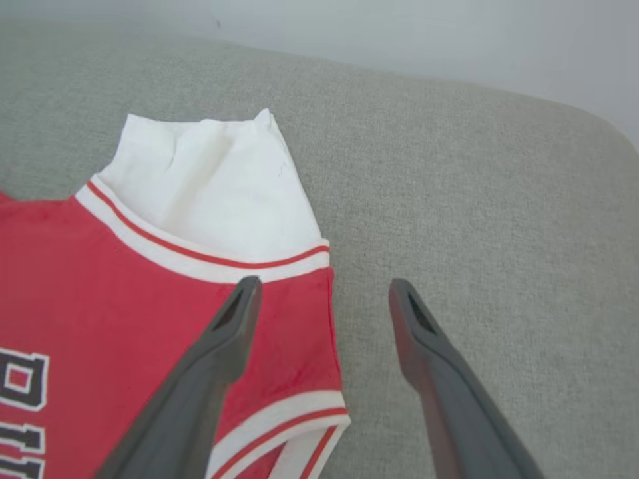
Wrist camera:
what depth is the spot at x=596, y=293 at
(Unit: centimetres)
approx. 20.8 cm

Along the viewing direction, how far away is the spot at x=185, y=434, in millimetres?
approx. 62 mm

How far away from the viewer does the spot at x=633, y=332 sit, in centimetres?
approx. 20.1 cm

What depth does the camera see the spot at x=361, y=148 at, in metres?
approx. 0.234 m

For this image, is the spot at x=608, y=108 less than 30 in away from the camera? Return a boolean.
true

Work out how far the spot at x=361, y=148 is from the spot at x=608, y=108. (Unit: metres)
approx. 0.479 m

